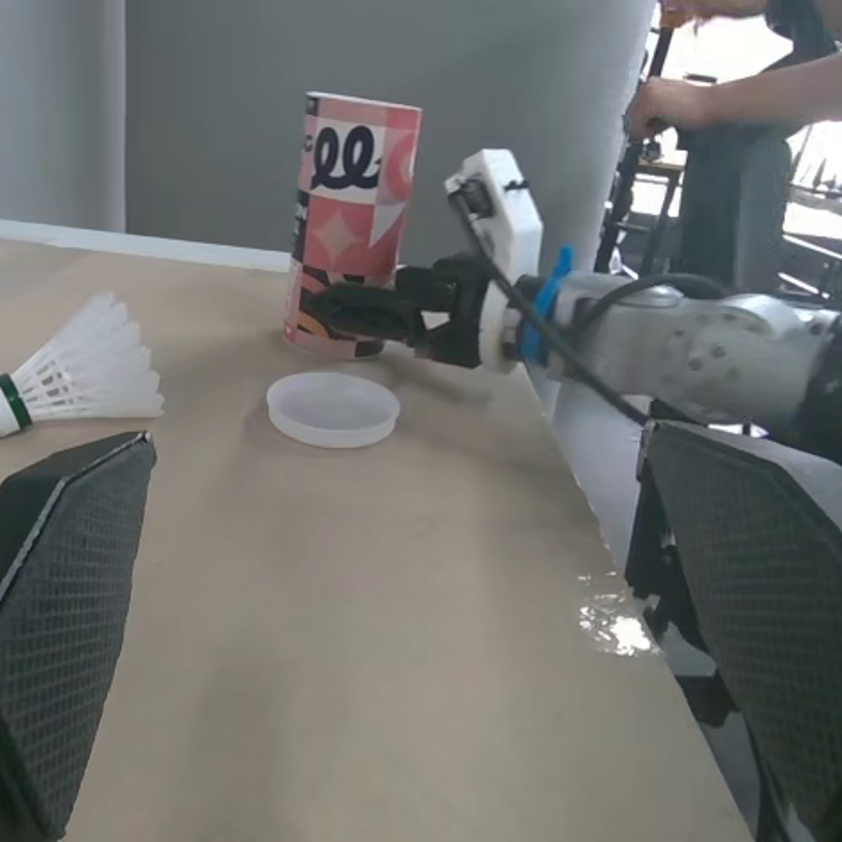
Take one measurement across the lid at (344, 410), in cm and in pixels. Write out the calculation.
True size ~ 7.0 cm
Edges: (267, 410), (400, 410)
Size in the image = 400 - 267 = 133 px
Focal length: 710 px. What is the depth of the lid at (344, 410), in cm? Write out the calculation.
Distance from the camera = focal length * true size / size in the image = 710 * 7.0 / 133 = 37.4 cm
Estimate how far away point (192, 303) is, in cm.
52.3
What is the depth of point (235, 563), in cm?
25.7
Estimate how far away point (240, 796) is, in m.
0.170
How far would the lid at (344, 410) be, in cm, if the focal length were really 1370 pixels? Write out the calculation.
Distance from the camera = focal length * true size / size in the image = 1370 * 7.0 / 133 = 72.1 cm
